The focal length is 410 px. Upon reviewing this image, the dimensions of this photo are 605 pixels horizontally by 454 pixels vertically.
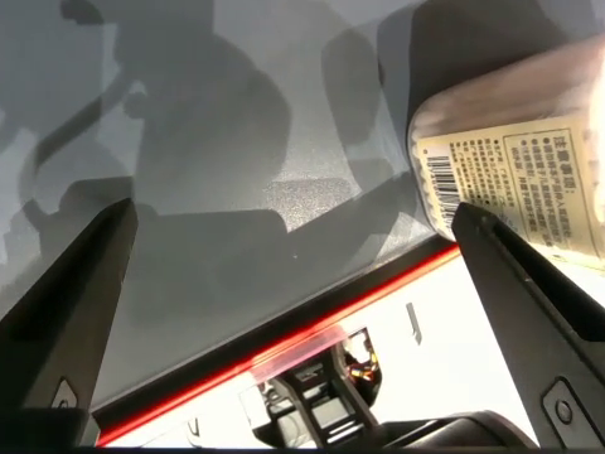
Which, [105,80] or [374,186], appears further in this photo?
[374,186]

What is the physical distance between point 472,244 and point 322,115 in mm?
63

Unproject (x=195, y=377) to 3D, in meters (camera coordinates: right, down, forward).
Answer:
(-0.037, 0.052, 0.137)

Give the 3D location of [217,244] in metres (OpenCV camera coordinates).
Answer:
(-0.029, 0.006, 0.135)

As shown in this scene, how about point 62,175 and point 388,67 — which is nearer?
point 62,175

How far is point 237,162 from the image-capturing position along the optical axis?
134 mm

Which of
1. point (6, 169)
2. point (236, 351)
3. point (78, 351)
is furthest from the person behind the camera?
point (236, 351)

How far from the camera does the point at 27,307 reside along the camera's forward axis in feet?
0.263

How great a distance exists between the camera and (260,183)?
137 millimetres

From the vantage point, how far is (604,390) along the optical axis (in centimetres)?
7.5

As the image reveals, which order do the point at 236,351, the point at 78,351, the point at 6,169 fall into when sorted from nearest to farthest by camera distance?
the point at 78,351, the point at 6,169, the point at 236,351

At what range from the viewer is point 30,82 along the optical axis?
11.3cm

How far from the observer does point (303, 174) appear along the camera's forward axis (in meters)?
0.142

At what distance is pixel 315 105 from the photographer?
0.461ft

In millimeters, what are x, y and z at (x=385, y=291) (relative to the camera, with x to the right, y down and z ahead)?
(29, 24, 151)

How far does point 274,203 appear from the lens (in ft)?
0.458

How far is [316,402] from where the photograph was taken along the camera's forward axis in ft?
2.668

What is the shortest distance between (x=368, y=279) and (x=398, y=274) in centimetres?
1.1

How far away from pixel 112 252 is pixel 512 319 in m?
0.102

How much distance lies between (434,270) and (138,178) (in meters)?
0.109

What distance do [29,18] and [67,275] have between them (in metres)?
0.079

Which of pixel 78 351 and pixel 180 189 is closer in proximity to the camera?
pixel 78 351

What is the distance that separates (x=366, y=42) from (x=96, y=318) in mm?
121
